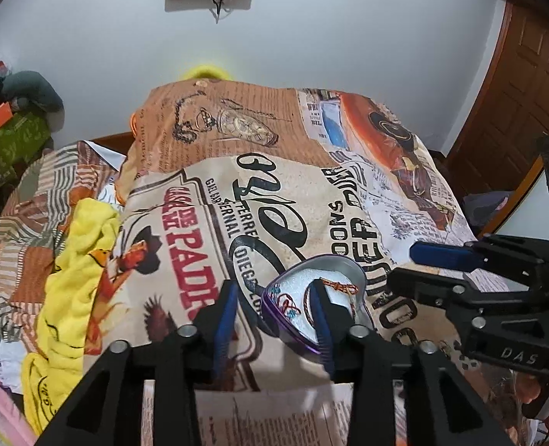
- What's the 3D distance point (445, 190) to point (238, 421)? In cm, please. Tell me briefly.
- The estimated distance from point (238, 421) to point (445, 190) is 64.1 cm.
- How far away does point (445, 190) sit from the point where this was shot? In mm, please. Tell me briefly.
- From the lens, point (445, 190) is about 495 mm away.
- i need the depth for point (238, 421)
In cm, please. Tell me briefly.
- The distance from the camera to point (238, 421) is 12.4 cm.
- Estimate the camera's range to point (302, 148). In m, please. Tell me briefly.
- The z-distance from the camera to point (302, 148) is 0.458 m.
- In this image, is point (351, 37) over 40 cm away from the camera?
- Yes
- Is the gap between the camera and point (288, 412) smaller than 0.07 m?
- No
